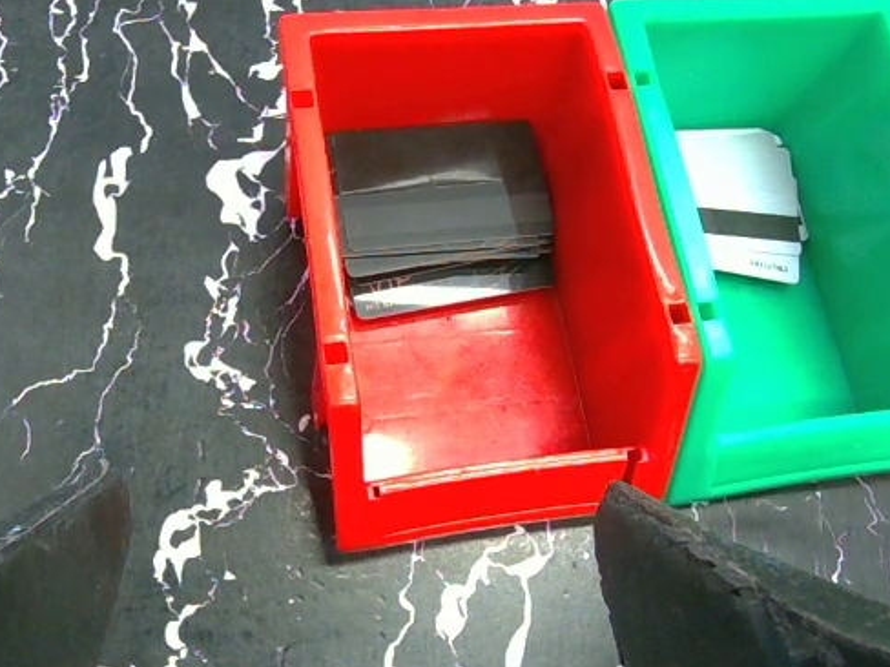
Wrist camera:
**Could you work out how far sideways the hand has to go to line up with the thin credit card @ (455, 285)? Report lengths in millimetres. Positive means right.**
37

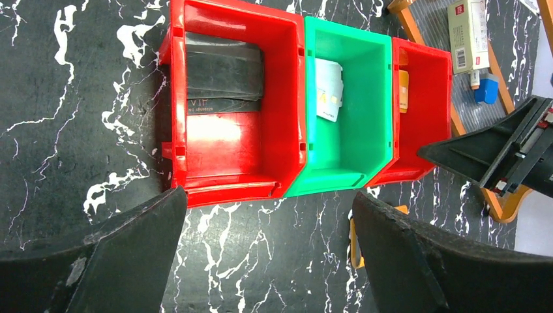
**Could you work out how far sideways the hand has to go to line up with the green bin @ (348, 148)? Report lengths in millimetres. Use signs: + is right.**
103

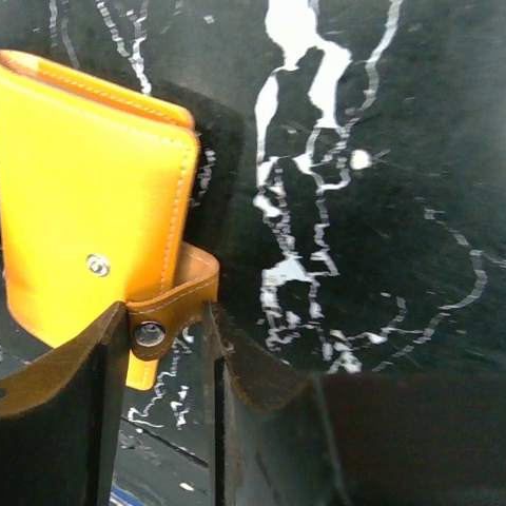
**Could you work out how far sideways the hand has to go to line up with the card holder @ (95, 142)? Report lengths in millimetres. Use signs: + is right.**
-18

